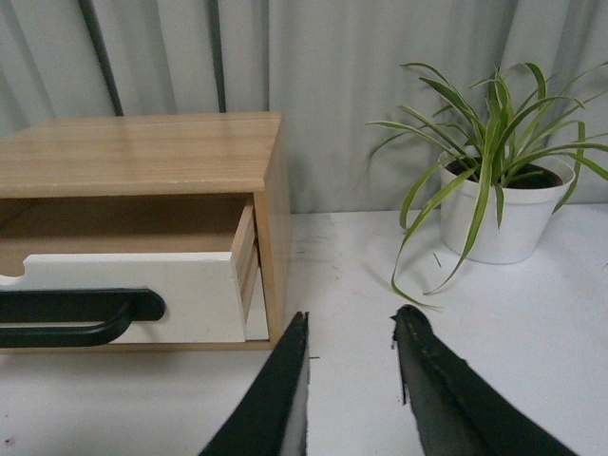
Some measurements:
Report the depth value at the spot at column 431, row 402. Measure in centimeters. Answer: Around 8.3cm.
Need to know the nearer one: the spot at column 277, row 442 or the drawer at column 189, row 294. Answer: Pretty sure it's the spot at column 277, row 442.
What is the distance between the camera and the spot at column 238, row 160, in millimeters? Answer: 374mm or so.
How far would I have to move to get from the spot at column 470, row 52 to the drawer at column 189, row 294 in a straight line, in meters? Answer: Somewhere around 0.559m.
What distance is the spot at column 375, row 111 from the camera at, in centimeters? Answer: About 61.5cm.
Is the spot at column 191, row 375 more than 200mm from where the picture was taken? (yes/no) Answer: yes
